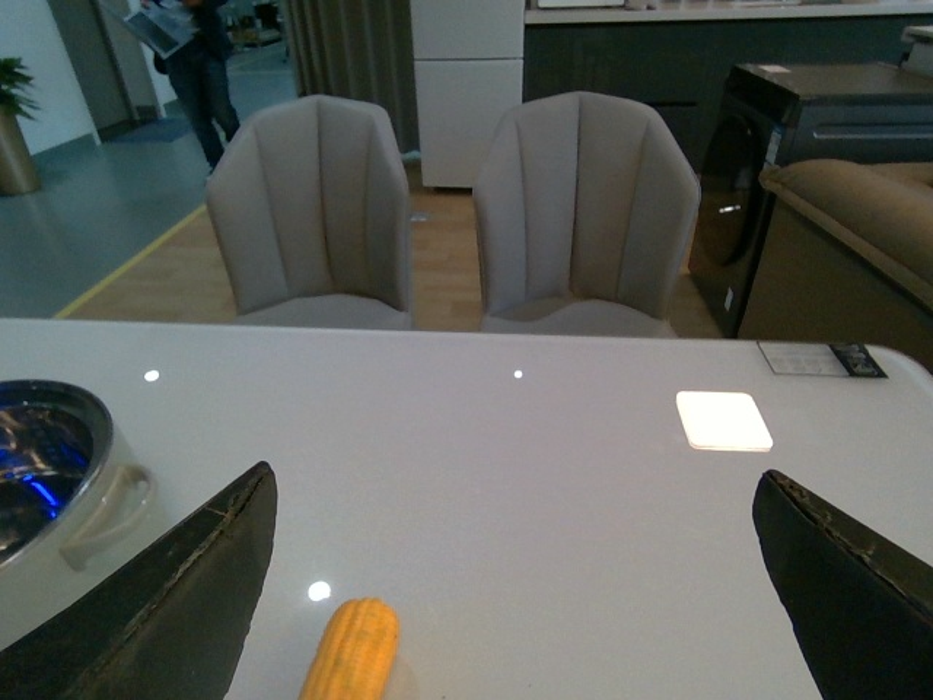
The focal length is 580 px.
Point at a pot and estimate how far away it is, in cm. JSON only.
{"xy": [73, 503], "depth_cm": 36.5}
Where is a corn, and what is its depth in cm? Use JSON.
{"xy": [354, 656], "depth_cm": 37.1}
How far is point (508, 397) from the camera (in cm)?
69.9
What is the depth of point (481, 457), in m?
0.610
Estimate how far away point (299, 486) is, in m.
0.574
